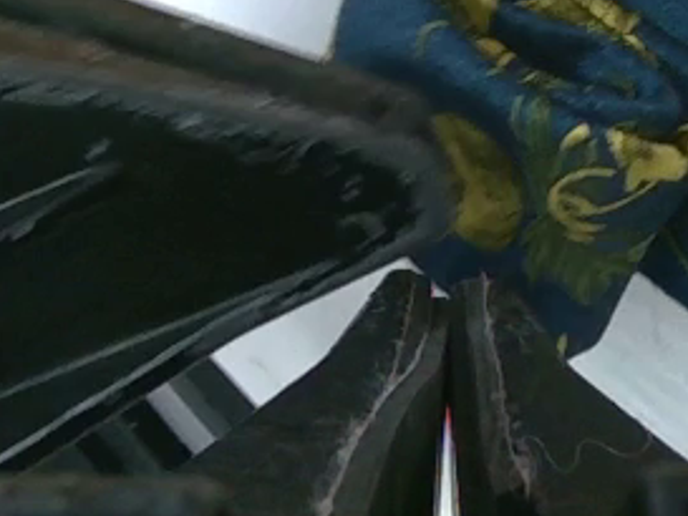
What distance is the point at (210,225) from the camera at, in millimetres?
Depth: 120 millimetres.
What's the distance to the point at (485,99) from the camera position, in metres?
I'd say 0.149 metres.
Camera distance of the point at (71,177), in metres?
Its depth is about 0.115 metres.
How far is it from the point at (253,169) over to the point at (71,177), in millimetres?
Just about 18 millimetres.
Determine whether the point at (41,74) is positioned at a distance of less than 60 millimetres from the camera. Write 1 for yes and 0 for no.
0
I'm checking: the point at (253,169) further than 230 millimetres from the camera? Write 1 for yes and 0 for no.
0
